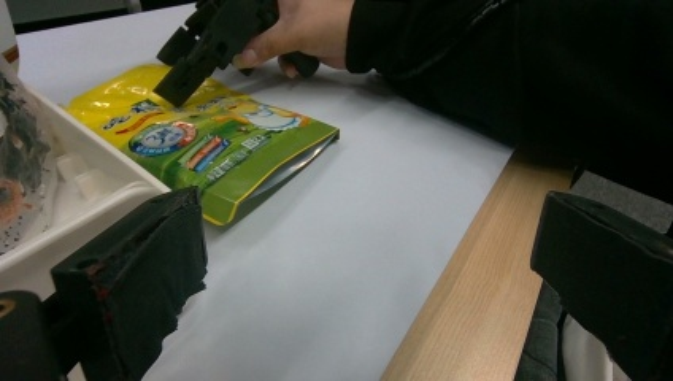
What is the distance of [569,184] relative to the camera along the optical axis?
32.1 centimetres

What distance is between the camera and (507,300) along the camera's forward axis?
22.0 centimetres

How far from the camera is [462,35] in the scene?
0.914 ft

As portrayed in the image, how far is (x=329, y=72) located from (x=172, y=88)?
176mm

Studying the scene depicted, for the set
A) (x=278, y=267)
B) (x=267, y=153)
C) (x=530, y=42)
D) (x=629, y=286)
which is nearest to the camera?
(x=629, y=286)

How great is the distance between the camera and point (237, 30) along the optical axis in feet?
0.925

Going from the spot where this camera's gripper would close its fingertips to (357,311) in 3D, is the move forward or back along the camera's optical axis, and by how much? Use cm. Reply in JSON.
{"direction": "forward", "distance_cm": 6.8}

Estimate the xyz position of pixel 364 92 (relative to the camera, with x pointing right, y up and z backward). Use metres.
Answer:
(0.029, 0.103, -0.361)

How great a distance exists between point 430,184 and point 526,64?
12.0 cm

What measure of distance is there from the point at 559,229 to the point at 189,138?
0.223 metres

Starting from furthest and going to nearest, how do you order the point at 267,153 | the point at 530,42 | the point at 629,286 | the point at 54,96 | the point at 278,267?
the point at 54,96 > the point at 530,42 > the point at 267,153 > the point at 278,267 > the point at 629,286

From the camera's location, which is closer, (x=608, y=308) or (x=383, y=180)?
(x=608, y=308)

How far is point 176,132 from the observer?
0.239m

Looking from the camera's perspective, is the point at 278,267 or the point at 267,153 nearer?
the point at 278,267

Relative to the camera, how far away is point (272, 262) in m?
0.197

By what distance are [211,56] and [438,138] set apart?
207 millimetres

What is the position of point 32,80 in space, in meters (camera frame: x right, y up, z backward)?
(-0.278, 0.101, -0.313)

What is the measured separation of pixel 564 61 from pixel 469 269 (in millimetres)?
170

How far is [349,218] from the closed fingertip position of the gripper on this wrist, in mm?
116

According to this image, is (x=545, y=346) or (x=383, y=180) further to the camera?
(x=383, y=180)

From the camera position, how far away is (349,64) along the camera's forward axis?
320 mm

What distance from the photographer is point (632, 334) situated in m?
0.062

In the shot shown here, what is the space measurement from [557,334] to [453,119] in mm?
208

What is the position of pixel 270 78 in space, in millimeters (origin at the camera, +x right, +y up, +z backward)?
(-70, 119, -364)

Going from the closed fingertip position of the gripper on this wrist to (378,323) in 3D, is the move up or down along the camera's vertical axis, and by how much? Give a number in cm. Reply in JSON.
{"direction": "down", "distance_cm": 6.1}

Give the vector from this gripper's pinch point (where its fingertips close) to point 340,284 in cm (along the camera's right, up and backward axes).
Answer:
(-0.7, -4.5, -7.9)

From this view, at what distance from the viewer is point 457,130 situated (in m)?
0.326
